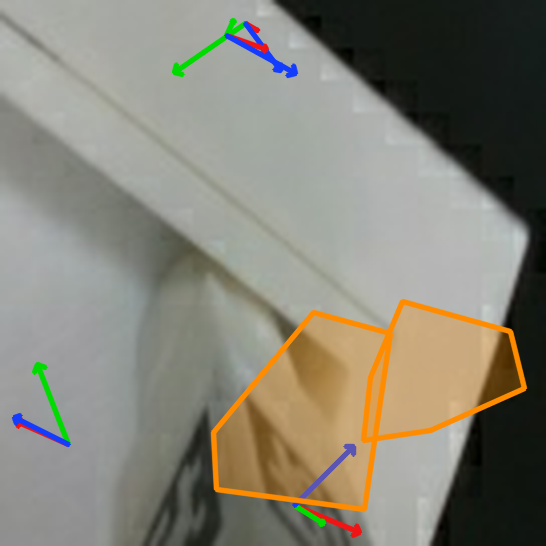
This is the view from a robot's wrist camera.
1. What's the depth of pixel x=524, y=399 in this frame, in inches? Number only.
7
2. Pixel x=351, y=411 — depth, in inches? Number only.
5
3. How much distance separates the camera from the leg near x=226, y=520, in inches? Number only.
3
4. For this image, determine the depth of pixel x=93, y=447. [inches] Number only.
6
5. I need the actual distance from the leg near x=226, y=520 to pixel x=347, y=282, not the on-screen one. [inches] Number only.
2
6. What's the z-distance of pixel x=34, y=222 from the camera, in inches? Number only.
5
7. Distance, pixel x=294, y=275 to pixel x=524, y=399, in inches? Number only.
3
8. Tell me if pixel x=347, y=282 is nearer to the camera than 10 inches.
Yep
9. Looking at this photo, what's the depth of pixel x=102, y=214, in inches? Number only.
6
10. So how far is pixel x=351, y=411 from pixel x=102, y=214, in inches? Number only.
2
